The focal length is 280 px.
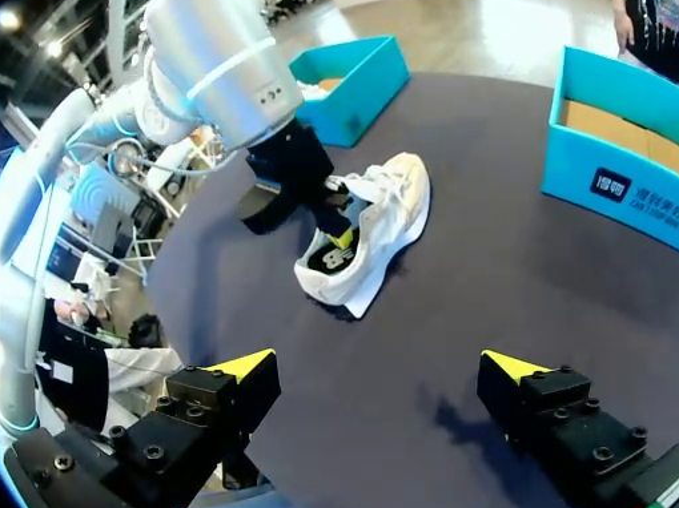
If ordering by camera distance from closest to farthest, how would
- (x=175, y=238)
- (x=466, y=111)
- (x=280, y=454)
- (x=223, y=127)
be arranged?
(x=223, y=127), (x=280, y=454), (x=466, y=111), (x=175, y=238)

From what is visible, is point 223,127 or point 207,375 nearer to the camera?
point 207,375

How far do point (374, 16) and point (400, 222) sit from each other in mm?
4755

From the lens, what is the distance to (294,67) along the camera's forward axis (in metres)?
0.76

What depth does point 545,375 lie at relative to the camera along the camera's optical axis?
0.221 feet

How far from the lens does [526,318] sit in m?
0.30

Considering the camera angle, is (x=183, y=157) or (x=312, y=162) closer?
(x=312, y=162)

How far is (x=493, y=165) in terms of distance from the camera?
0.42 metres

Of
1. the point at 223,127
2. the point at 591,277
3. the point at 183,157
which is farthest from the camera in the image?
the point at 183,157

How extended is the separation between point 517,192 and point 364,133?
1.224 ft

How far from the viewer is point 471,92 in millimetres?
521

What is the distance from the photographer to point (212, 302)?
0.60 metres

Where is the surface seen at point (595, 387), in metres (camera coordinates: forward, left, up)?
(0.208, -0.312, -0.173)

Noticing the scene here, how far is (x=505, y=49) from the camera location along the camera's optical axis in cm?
171.5

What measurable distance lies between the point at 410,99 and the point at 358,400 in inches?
25.77

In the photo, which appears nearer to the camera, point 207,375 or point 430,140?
point 207,375

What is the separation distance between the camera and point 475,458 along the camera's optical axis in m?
0.25

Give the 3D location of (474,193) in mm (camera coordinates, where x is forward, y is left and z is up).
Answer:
(412, -218, 101)

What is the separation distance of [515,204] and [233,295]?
56.8cm

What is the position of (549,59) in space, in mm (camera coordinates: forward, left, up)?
(1455, -1724, 1725)

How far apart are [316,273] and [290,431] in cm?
26.9

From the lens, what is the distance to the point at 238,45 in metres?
0.17

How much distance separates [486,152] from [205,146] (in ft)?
8.14
